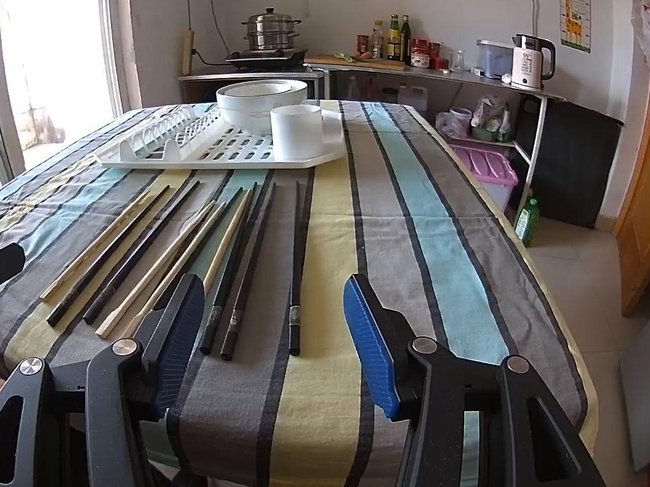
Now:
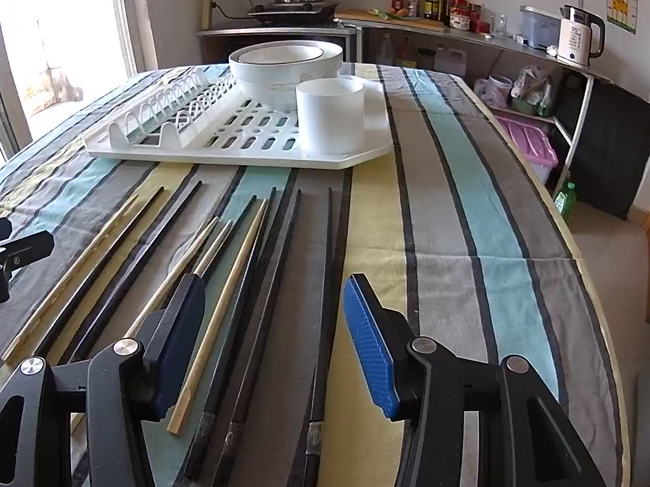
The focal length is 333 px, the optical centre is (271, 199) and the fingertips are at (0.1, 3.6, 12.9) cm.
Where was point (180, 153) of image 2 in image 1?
[181, 162]
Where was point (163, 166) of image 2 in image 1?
[167, 172]
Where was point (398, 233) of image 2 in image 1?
[349, 205]
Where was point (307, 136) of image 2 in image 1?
[279, 146]
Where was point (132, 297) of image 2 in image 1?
[152, 251]
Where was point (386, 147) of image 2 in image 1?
[341, 152]
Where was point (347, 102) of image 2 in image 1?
[309, 119]
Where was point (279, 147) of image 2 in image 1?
[258, 157]
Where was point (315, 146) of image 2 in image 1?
[286, 152]
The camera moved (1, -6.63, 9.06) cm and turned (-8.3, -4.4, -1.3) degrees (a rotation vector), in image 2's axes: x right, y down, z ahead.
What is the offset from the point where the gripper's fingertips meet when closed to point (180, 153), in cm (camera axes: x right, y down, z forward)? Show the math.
Match in image 1: (181, 162)
Lens distortion: small
Without the rotation = (181, 162) rotated by (8.3, 4.4, 1.3) degrees = (207, 111)
Shift in y = 111 - 153 = -42 px
Pixels from centre = 111 - 199 = -88 px
Depth = (focal length × move down - pixels from centre × move ahead) / shift = (333 × (-6.63) - (-88) × 9.06) / (-42) = (-2207.79 - (-797.28)) / (-42) = -1410.51 / (-42) = 33.6 cm
Right of the camera ≈ -9.5 cm
Down from the camera ≈ -4.8 cm
Offset = (right, down, depth) - fingertips = (-9.5, -4.8, 33.6) - (0.1, 3.6, 12.9) = (-9.6, -8.4, 20.7) cm
If I closed now, would that point be between the fingertips? no
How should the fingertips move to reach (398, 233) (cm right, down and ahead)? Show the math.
Match in image 1: (349, 205)
Lens distortion: small
Without the rotation = (349, 205) rotated by (8.3, 4.4, 1.3) degrees = (378, 158)
Shift in y = 158 - 233 = -75 px
Pixels from centre = 158 - 199 = -41 px
Depth = (focal length × move down - pixels from centre × move ahead) / shift = (333 × (-6.63) - (-41) × 9.06) / (-75) = (-2207.79 - (-371.46)) / (-75) = -1836.33 / (-75) = 24.5 cm
Right of the camera ≈ 9.9 cm
Down from the camera ≈ 2.7 cm
Offset = (right, down, depth) - fingertips = (9.9, 2.7, 24.5) - (0.1, 3.6, 12.9) = (9.8, -0.9, 11.6) cm
If I closed now, would that point be between the fingertips? no
